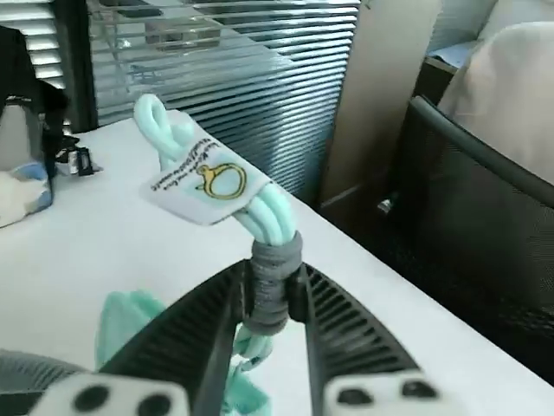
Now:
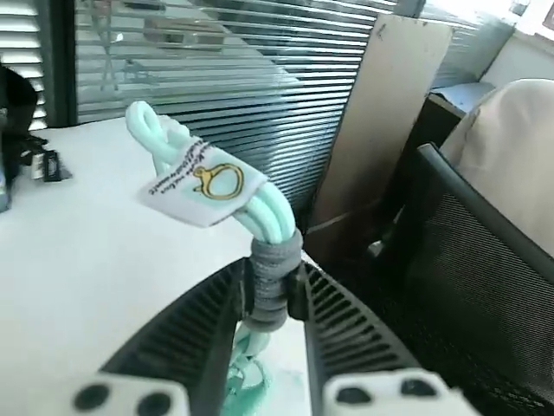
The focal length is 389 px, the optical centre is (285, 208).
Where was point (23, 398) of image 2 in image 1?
[94, 351]
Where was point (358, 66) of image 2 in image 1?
[351, 40]
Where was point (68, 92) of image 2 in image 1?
[88, 99]
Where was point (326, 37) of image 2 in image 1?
[317, 16]
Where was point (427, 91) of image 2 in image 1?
[423, 55]
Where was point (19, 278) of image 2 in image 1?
[74, 259]
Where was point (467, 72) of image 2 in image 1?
[464, 31]
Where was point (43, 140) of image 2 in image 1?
[76, 139]
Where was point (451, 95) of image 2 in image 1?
[448, 56]
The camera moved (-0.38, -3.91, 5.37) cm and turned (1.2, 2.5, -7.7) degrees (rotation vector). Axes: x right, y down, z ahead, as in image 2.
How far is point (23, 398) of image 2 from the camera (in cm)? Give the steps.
Same point in image 1: (94, 351)
Lens distortion: small
Without the rotation = (94, 351) rotated by (-1.2, -2.5, 7.7) degrees = (52, 335)
Parallax in y = 335 - 398 = -63 px
Pixels from centre = 335 - 208 = 127 px
Depth = (focal length * move down - pixels from centre * move ahead) / parallax = (389 * (-3.91) - 127 * 5.37) / (-63) = (-1520.99 - 681.99) / (-63) = -2202.98 / (-63) = 35.0 cm
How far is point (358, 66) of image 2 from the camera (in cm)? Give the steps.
Same point in image 1: (351, 40)
Lens distortion: small
Without the rotation = (351, 40) rotated by (-1.2, -2.5, 7.7) degrees = (354, 60)
Parallax in y = 60 - 66 = -6 px, too small to triangulate
Depth: about 103.3 cm
